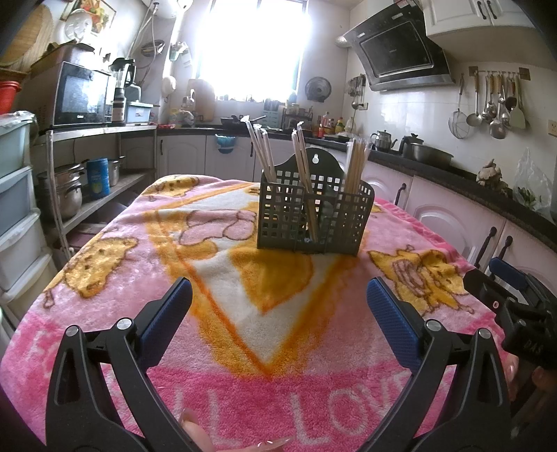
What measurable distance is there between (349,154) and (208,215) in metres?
0.292

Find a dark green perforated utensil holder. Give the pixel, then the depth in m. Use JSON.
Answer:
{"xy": [315, 217], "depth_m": 0.326}

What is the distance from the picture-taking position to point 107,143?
47.06 inches

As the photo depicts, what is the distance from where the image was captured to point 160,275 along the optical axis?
242mm

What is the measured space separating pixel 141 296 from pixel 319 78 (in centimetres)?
245.3

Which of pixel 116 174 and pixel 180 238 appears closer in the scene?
pixel 180 238

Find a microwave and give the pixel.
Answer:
(82, 96)

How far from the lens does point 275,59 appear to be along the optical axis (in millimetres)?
1881

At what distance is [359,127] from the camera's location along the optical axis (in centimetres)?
184.5

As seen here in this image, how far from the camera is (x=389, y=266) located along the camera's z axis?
1.058ft

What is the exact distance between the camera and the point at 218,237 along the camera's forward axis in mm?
353

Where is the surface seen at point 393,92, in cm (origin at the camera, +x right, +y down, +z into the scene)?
(92.0, -103.1, 130.2)

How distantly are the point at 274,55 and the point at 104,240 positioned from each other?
2.472 m

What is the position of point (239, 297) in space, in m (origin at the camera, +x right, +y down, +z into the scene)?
(-0.045, 0.087, 0.234)

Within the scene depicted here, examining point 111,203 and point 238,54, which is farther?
point 238,54

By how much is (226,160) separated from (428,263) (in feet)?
5.230

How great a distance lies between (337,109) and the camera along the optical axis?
6.890 ft

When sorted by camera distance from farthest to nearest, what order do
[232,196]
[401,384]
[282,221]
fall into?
[232,196] > [282,221] > [401,384]

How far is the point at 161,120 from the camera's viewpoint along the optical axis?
165.0 centimetres
